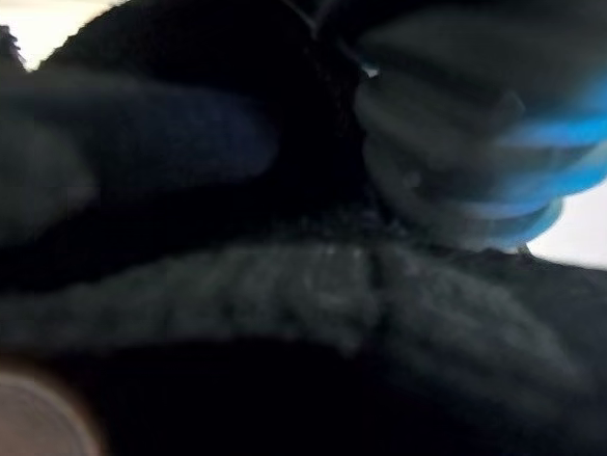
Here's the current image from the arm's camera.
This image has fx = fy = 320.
Query: Using depth, how far is the spot at pixel (580, 50) from the spot at pixel (421, 106)? Measure in m. Leave out the unit.
Result: 0.027
Query: Distance from camera: which is greater, the spot at pixel (421, 106) or the spot at pixel (605, 314)?
Result: spot at pixel (421, 106)
Query: The spot at pixel (580, 50) is how far from the camera? Measure in m. Leave out the unit.
Result: 0.050
Query: Could you work out the distance between the spot at pixel (464, 325) and the spot at pixel (74, 99)? Measure in m. Leave out the unit.
Result: 0.079
